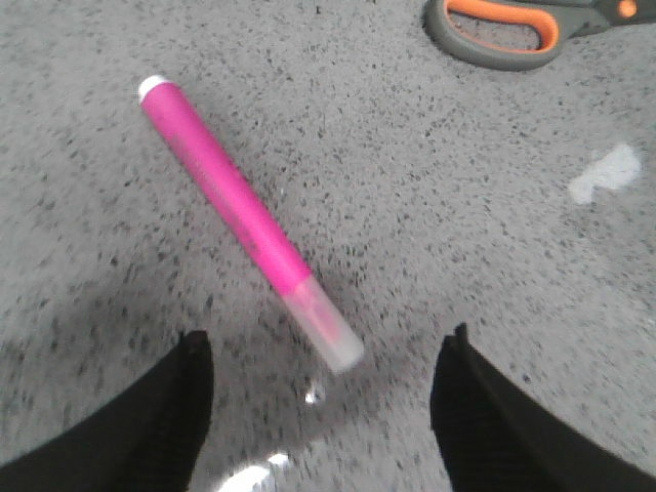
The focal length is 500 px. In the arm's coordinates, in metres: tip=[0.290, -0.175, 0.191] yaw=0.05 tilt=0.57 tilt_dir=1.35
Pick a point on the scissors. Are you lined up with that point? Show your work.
Scissors: at (557, 21)
Where the gripper would land: (285, 350)
Error right in the image ≈ 0.124 m
Error up in the image ≈ 0.156 m
Image right, in the arm's axes = (cos(yaw), sin(yaw)) = (cos(0.05), sin(0.05)) = (0.999, 0.050)
Image up, in the arm's axes = (-sin(yaw), cos(yaw)) = (-0.050, 0.999)
Move = error right * image right + error up * image up = 0.124 * (0.999, 0.050) + 0.156 * (-0.050, 0.999) = (0.116, 0.162) m
Goal = tip + move = (0.290, -0.175) + (0.116, 0.162) = (0.406, -0.013) m
Length of the move = sqrt(0.116^2 + 0.162^2) = 0.199 m
Lined up (within 0.02 m)? 0.199 >= 0.02, so no
